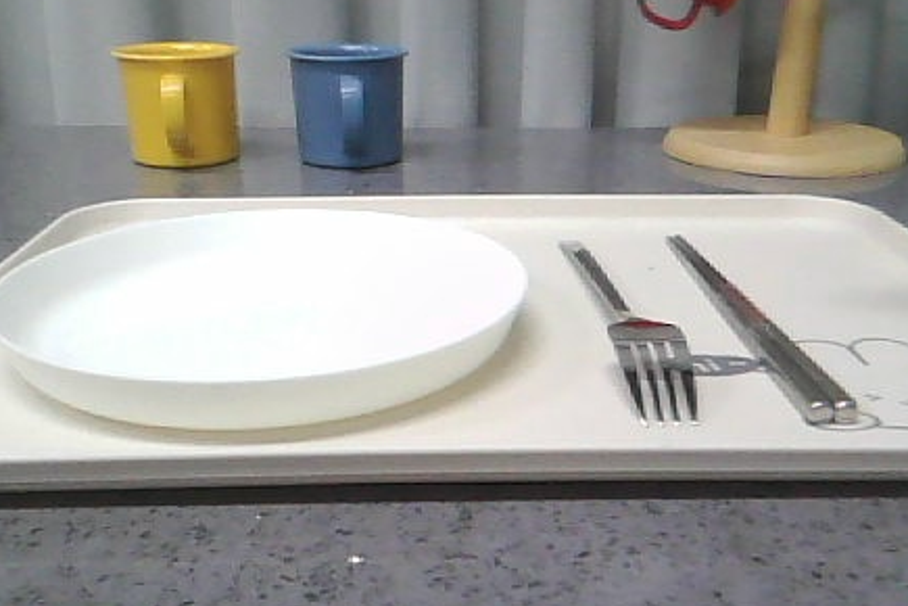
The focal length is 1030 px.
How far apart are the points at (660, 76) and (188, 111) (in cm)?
35.2
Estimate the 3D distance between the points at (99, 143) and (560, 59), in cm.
35.2
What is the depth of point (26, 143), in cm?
84.5
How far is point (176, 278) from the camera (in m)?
0.422
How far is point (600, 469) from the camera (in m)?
0.262
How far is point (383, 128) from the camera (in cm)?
63.2
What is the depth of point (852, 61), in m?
0.763
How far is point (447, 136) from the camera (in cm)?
77.3
